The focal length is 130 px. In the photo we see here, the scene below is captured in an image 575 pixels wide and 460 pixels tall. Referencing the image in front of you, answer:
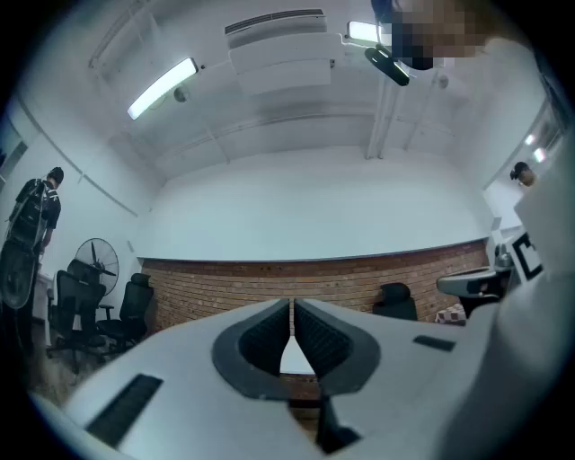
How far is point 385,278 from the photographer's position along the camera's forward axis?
1.07 meters

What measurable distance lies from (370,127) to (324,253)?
187.7 centimetres

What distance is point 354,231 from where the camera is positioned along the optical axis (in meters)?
1.20

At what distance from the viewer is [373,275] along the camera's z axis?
1.11 meters

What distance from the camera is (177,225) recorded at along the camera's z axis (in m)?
1.62

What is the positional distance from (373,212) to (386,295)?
79.5 cm

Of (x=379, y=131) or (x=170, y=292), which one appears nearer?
(x=379, y=131)

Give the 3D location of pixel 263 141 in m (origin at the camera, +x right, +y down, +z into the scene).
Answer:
(-0.367, -1.317, 1.778)

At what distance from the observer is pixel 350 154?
1661 mm

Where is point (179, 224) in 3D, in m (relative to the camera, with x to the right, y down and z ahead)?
(-1.566, -0.087, 1.633)

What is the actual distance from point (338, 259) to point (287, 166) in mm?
1346

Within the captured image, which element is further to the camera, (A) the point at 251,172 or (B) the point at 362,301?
(A) the point at 251,172

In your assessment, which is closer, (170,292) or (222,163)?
(170,292)

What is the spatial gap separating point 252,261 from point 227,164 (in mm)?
1720

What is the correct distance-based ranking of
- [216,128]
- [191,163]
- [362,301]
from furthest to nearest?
[191,163]
[216,128]
[362,301]

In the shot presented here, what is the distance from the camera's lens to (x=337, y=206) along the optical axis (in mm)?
1342

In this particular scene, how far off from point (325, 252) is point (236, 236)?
91.2cm

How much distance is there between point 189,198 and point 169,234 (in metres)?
0.65

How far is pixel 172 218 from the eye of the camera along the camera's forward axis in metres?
1.72

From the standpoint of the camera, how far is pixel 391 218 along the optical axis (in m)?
1.18

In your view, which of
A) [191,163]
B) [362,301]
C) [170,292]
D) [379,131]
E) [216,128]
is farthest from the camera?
[191,163]

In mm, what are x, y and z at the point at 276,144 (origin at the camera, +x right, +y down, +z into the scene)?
(-183, -1288, 1819)

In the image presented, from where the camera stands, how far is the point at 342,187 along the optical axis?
1.44 m
